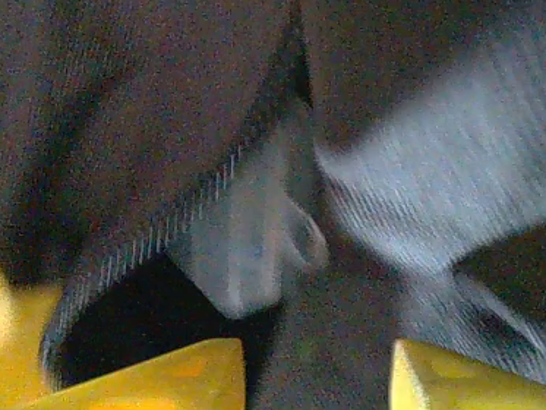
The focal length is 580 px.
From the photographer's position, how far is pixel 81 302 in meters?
0.12

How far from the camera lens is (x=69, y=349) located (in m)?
0.12

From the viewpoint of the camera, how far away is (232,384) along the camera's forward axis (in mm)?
84

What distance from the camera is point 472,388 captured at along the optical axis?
7.4 cm

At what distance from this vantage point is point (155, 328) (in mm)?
137

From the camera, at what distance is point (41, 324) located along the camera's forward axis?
123 mm

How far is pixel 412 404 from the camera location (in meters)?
0.08

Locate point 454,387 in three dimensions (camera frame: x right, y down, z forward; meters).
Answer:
(0.024, 0.024, 0.075)

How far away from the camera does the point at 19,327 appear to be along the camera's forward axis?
121 millimetres

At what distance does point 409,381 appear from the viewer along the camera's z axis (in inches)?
3.12
